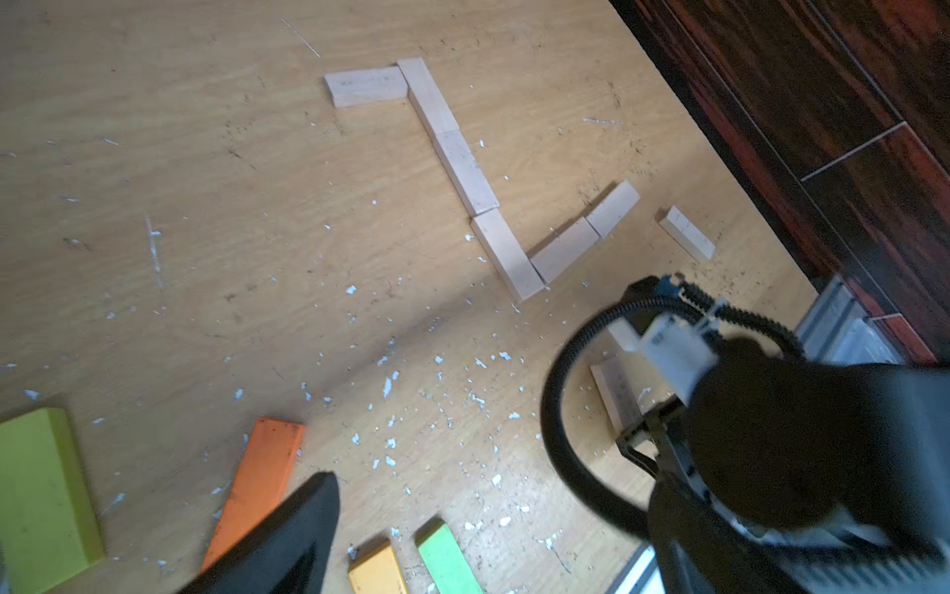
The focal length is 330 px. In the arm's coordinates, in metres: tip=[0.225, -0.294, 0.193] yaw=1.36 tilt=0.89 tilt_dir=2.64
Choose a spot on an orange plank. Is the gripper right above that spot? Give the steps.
Orange plank: pixel (260, 478)
Going straight down, the gripper lands at: (407, 456)
Gap right in the image ≈ -0.094 m
Gap up in the image ≈ -0.011 m
Image right, in the arm's axes = (cos(yaw), sin(yaw)) = (cos(1.36), sin(1.36)) = (0.209, 0.978)
Image up, in the arm's axes = (-sin(yaw), cos(yaw)) = (-0.978, 0.209)
Move = gap right · image right + gap up · image up = -0.094 · (0.209, 0.978) + (-0.011) · (-0.978, 0.209) = (-0.009, -0.094) m
Goal = tip + move = (0.225, -0.294) + (-0.009, -0.094) = (0.216, -0.388) m
Distance to move = √((-0.009)² + (-0.094)²) = 0.094 m
Lined up (within 0.02 m)? 0.094 ≥ 0.02, so no
